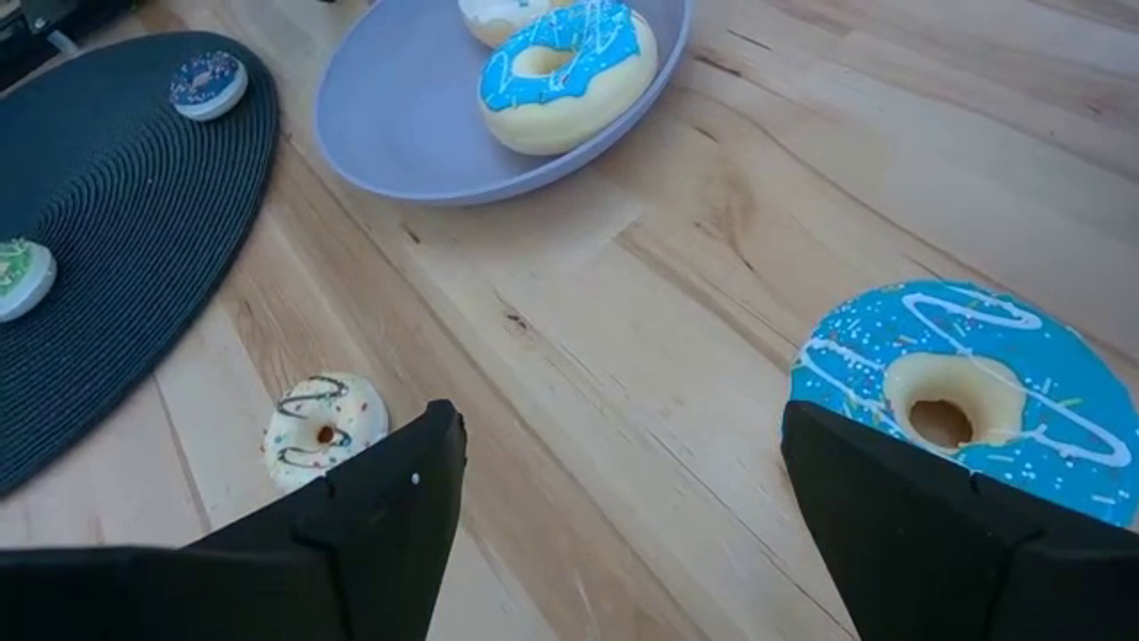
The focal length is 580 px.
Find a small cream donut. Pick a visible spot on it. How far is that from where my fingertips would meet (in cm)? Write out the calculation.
Where the fingertips would meet: at (627, 425), depth ≈ 10.9 cm
Small cream donut: at (330, 417), depth ≈ 21.6 cm
Forward = object depth - fingertip depth = 21.6 - 10.9 = 10.7 cm
Right of the fingertips ≈ -10.0 cm
Down from the fingertips ≈ 1.5 cm
Straight-line distance = sqrt(forward^2 + right^2 + down^2) = sqrt(10.7^2 + (-10.0)^2 + 1.5^2) = 14.7 cm
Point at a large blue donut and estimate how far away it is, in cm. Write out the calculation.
Position in the image: (591, 29)
Opposite edges: (481, 81), (635, 30)
Span in the image = sqrt((635 - 481)^2 + (81 - 30)^2) = 162 px
Real span ≈ 7.0 cm
Distance = focal length * real span / span in the image = 580 * 7.0 / 162 = 25.1 cm
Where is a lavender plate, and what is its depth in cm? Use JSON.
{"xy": [410, 143], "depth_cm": 29.5}
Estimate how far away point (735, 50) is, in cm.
27.3
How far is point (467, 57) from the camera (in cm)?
31.8
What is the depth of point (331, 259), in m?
0.280
